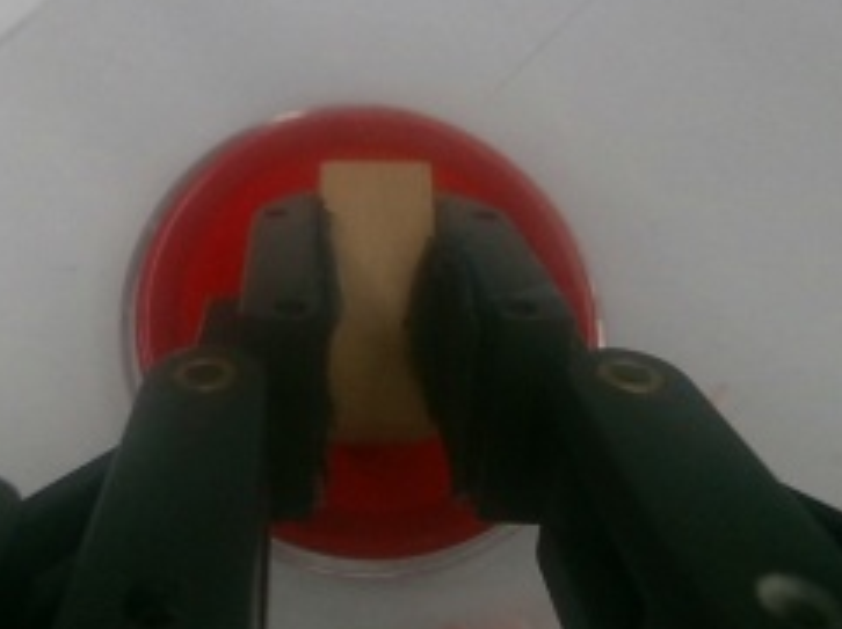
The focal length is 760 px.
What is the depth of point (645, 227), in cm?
14.9
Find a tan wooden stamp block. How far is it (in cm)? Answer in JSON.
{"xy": [377, 290], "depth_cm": 9.8}
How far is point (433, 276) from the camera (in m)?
0.095
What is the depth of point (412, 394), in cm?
9.6
